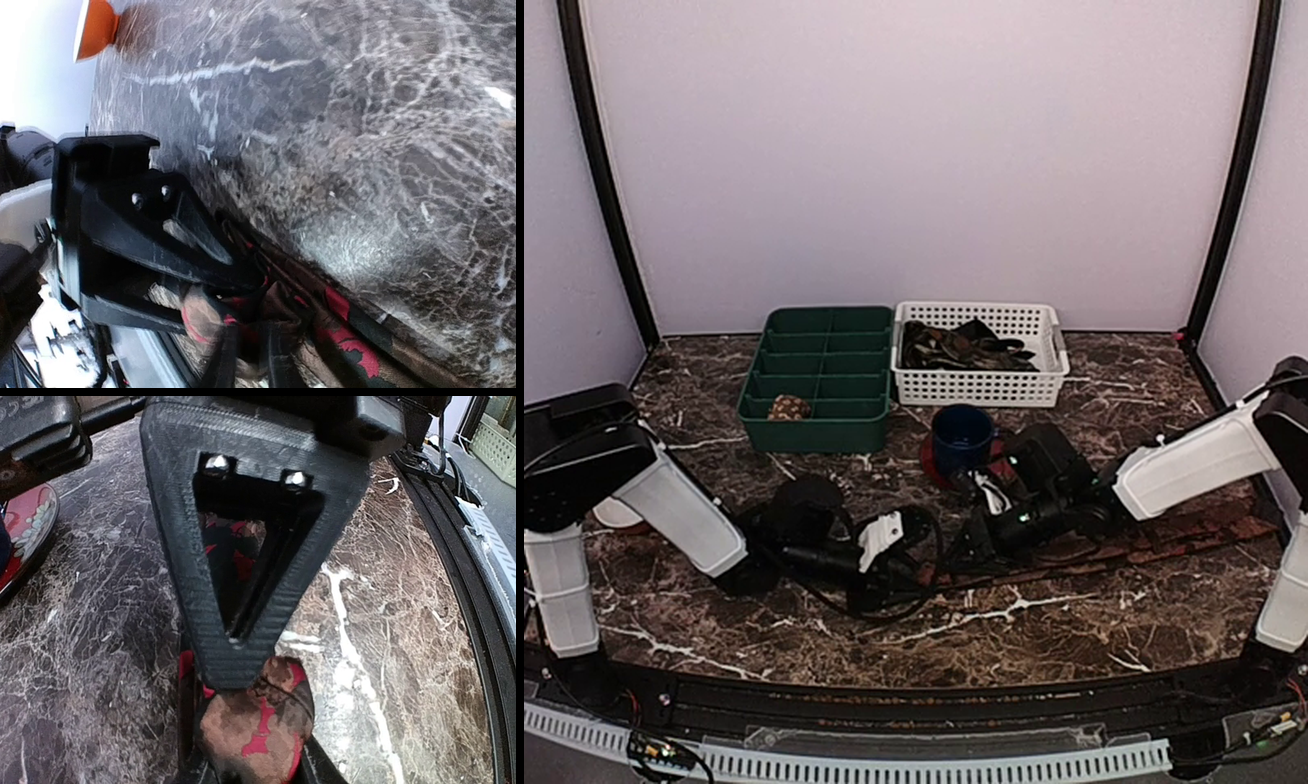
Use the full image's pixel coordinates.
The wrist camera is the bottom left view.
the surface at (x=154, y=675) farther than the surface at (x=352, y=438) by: 0.052 m
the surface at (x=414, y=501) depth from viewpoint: 0.238 m
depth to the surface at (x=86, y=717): 0.099 m
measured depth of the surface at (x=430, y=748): 0.101 m
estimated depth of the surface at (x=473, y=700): 0.116 m
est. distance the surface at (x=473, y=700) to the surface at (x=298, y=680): 0.126 m
